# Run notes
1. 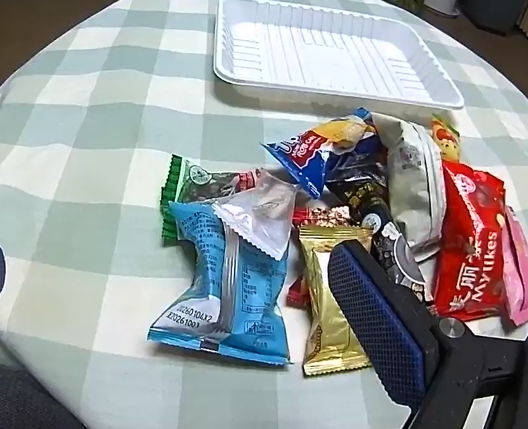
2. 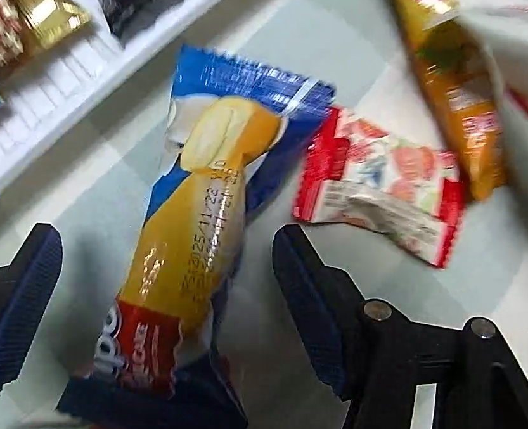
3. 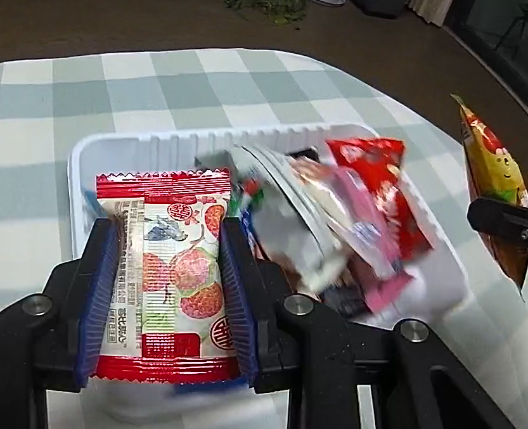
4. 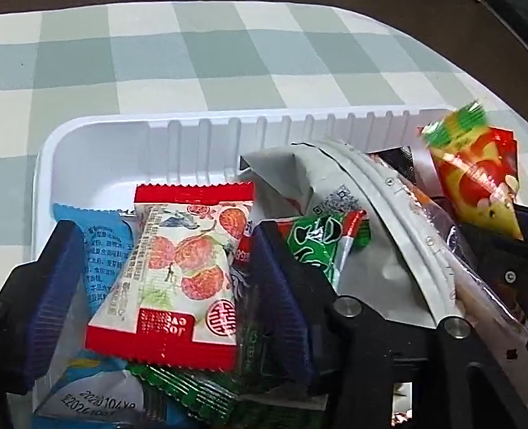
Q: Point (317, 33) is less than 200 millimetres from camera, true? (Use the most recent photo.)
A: no
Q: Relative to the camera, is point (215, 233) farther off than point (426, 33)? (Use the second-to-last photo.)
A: no
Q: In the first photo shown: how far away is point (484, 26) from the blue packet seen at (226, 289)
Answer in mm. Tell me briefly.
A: Roughly 2380 millimetres in a straight line.
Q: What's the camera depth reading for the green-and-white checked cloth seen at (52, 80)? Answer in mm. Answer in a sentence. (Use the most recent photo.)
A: It's 213 millimetres away.
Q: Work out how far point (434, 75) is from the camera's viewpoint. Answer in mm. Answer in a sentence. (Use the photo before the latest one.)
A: I'd say 1744 millimetres.
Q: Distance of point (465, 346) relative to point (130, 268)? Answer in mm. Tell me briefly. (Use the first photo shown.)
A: Estimated: 207 millimetres.
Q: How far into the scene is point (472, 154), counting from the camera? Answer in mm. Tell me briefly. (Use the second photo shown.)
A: Maybe 132 millimetres.
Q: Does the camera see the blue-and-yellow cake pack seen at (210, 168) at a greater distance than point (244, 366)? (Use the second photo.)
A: no
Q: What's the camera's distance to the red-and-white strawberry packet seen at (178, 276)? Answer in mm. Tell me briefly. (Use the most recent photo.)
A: Somewhere near 118 millimetres.
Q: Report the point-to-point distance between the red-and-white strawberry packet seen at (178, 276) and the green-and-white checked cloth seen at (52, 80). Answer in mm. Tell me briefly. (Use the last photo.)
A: Around 177 millimetres, point to point.
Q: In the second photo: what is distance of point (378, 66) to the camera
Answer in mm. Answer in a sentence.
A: It's 152 millimetres away.
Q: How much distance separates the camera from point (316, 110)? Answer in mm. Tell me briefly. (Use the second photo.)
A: Roughly 127 millimetres from the viewpoint.
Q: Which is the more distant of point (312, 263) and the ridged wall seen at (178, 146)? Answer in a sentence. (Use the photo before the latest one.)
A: It would be the ridged wall seen at (178, 146).
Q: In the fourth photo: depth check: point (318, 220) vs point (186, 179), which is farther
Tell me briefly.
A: Farther: point (186, 179)
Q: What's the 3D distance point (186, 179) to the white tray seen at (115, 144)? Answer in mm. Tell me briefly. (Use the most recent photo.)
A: ~40 millimetres
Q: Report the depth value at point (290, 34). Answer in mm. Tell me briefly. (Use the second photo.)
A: 151 millimetres.
